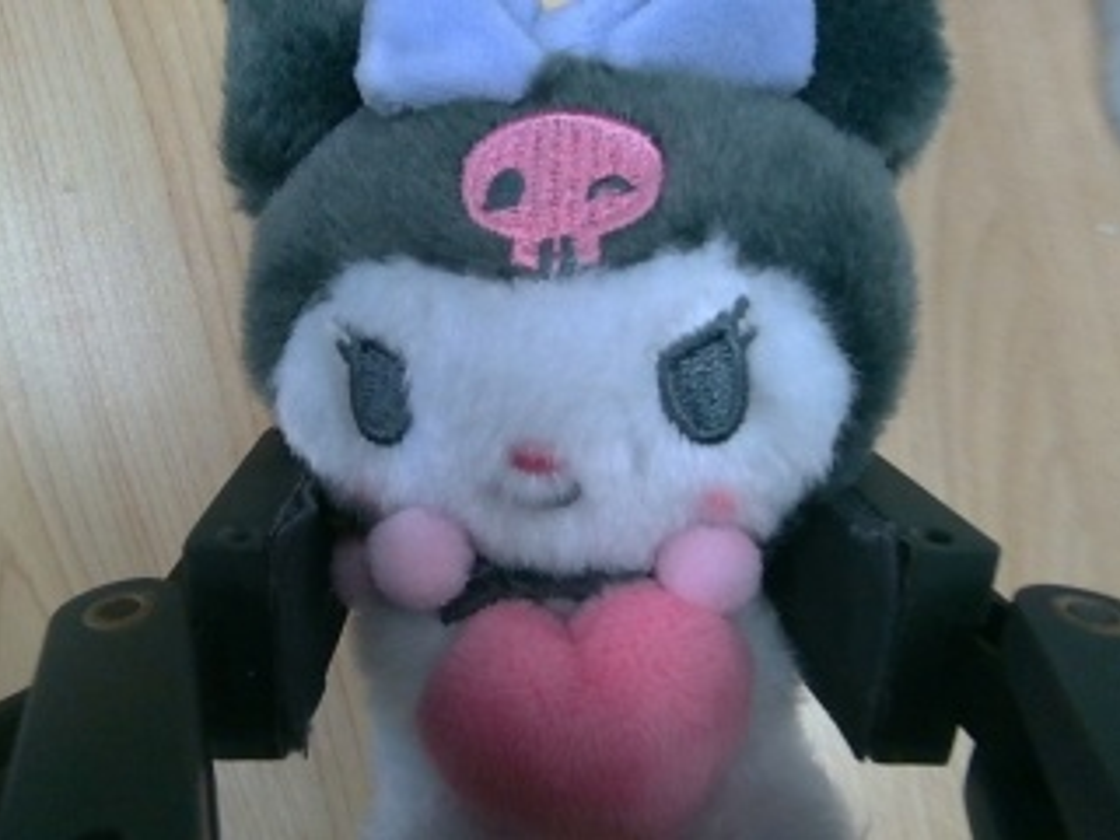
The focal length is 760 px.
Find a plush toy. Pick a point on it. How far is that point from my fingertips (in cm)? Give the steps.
Where the fingertips would meet: at (542, 463), depth ≈ 11.2 cm
Plush toy: at (579, 285), depth ≈ 6.9 cm
Ahead = object depth − fingertip depth = 6.9 − 11.2 = -4.3 cm
Right of the fingertips ≈ 0.0 cm
Down from the fingertips ≈ -1.9 cm
Distance = √(ahead² + right² + down²) = √((-4.3)² + 0.0² + (-1.9)²) = 4.7 cm
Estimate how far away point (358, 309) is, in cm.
7.2
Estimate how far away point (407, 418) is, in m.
0.073
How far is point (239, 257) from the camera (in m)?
0.170
